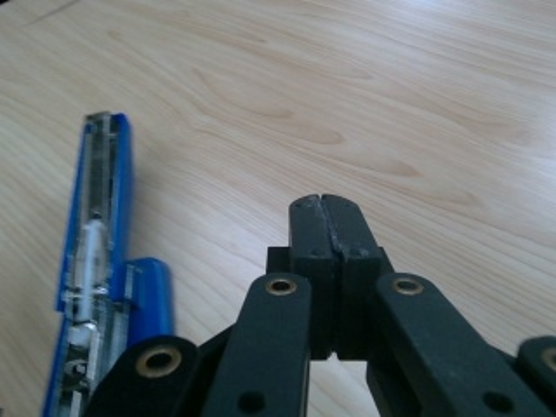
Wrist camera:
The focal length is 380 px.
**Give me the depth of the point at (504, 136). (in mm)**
219 mm

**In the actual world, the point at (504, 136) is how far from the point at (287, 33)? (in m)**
0.188 m

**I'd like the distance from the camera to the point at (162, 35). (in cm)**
33.6 cm

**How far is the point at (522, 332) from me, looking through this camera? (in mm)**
156 mm

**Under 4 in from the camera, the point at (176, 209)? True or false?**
false

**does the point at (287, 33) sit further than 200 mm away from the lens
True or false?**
true

